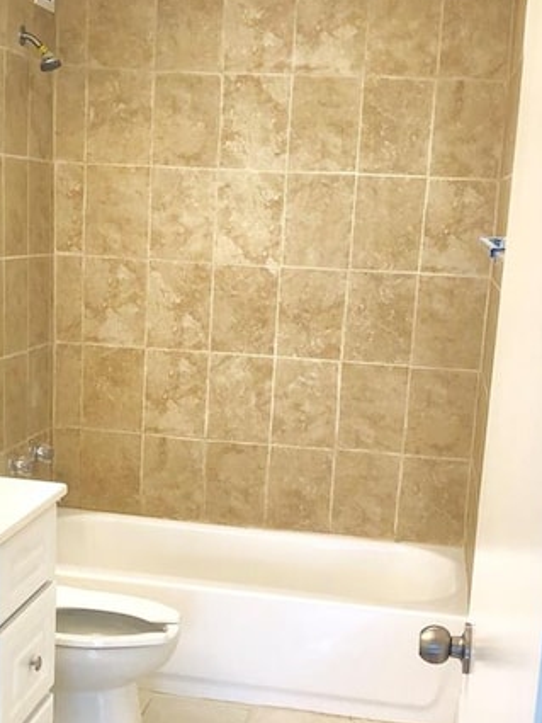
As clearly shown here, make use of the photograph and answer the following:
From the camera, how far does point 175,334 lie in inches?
152

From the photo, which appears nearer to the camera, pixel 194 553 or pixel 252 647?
pixel 252 647

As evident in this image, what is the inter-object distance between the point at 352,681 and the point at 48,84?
216 cm

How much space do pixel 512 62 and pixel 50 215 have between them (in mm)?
1560

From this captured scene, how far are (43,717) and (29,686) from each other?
133mm

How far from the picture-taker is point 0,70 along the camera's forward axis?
131 inches

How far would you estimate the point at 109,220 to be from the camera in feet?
12.6

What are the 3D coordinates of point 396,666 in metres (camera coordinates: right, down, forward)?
(0.37, 0.89, 3.20)

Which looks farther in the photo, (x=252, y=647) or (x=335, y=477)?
(x=335, y=477)

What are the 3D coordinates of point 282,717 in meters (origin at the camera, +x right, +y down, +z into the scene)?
(0.04, 1.06, 3.22)

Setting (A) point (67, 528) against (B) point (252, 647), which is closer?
(B) point (252, 647)

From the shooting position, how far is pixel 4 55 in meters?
3.33

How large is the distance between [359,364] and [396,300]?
0.25m

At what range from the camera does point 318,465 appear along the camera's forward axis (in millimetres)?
3850

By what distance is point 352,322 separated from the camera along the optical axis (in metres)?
3.75

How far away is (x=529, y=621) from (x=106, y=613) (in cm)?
228

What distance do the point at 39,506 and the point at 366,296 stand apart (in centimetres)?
182

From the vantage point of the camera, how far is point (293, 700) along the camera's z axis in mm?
3280

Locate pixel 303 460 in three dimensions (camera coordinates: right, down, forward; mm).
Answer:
(112, 344, 3855)

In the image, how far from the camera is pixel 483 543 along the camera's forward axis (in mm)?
1364

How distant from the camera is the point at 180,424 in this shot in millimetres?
3909
